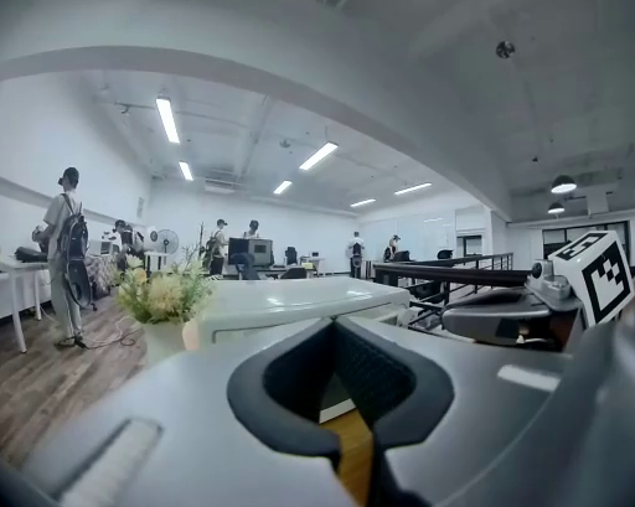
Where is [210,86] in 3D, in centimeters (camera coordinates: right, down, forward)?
(-168.5, -242.0, 194.1)

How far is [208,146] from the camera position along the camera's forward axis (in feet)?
12.08

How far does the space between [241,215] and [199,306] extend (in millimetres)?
5570

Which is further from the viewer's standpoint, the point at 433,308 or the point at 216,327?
the point at 433,308

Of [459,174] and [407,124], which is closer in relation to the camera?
[407,124]

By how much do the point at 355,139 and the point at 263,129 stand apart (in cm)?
191.2

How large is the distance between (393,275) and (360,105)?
1309 millimetres

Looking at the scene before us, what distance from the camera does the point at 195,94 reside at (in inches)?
80.93

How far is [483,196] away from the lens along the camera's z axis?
2.71 m

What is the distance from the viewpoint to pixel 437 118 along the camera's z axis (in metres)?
1.71

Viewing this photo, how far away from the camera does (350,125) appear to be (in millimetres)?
1317

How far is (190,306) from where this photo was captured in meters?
0.27

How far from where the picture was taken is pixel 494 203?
3033mm

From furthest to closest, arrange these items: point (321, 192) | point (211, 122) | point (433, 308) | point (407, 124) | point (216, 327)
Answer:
1. point (321, 192)
2. point (211, 122)
3. point (407, 124)
4. point (433, 308)
5. point (216, 327)

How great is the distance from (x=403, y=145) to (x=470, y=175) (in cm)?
172.2

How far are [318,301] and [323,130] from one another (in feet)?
12.66

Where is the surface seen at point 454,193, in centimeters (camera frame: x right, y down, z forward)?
(405.0, -167.6, 449.0)

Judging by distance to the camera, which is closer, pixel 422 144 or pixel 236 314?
pixel 236 314

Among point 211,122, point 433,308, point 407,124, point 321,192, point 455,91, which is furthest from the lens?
point 321,192

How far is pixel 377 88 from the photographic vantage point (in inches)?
47.47

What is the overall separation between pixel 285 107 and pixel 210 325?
11.475 feet

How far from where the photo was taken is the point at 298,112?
106.68 inches

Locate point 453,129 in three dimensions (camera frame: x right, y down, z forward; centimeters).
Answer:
(197.5, -177.0, 194.1)
